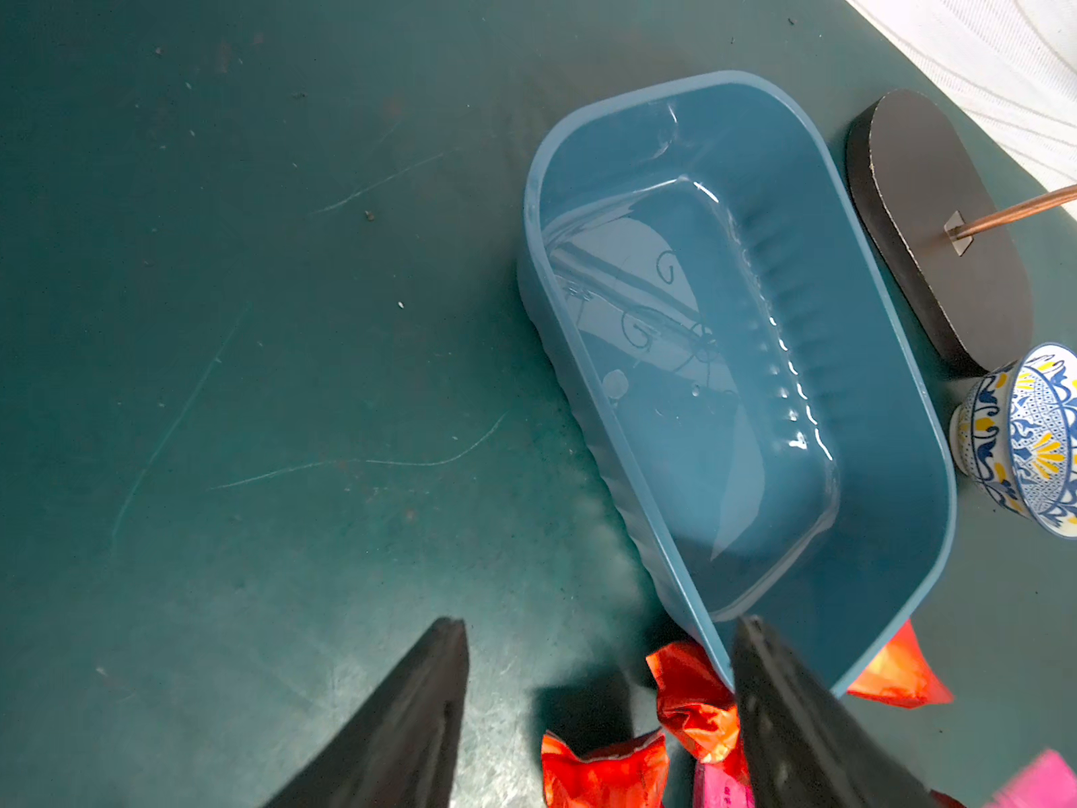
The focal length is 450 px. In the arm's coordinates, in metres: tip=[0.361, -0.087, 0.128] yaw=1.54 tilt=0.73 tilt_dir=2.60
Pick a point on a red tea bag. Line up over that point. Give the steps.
Red tea bag: pixel (620, 776)
Where the gripper would land: (500, 555)
Error right in the picture ~ 0.044 m
Error up in the picture ~ -0.079 m
Picture right, in the arm's axes = (cos(yaw), sin(yaw)) = (cos(1.54), sin(1.54)) = (0.031, 1.000)
Picture up, in the arm's axes = (-sin(yaw), cos(yaw)) = (-1.000, 0.031)
Move = error right * picture right + error up * picture up = 0.044 * (0.031, 1.000) + (-0.079) * (-1.000, 0.031) = (0.080, 0.042) m
Goal = tip + move = (0.361, -0.087) + (0.080, 0.042) = (0.441, -0.045) m
Distance to move = sqrt(0.080**2 + 0.042**2) = 0.090 m
Lined up to begin with (within 0.02 m)? 0.090 >= 0.02, so no
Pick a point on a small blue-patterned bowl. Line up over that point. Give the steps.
Small blue-patterned bowl: pixel (1028, 425)
Where the gripper would land: (500, 555)
Error right in the picture ~ 0.381 m
Error up in the picture ~ 0.064 m
Picture right, in the arm's axes = (cos(yaw), sin(yaw)) = (cos(1.54), sin(1.54)) = (0.031, 1.000)
Picture up, in the arm's axes = (-sin(yaw), cos(yaw)) = (-1.000, 0.031)
Move = error right * picture right + error up * picture up = 0.381 * (0.031, 1.000) + 0.064 * (-1.000, 0.031) = (-0.052, 0.383) m
Goal = tip + move = (0.361, -0.087) + (-0.052, 0.383) = (0.309, 0.296) m
Distance to move = sqrt((-0.052)**2 + 0.383**2) = 0.387 m
Lined up to begin with (within 0.02 m)? 0.387 >= 0.02, so no
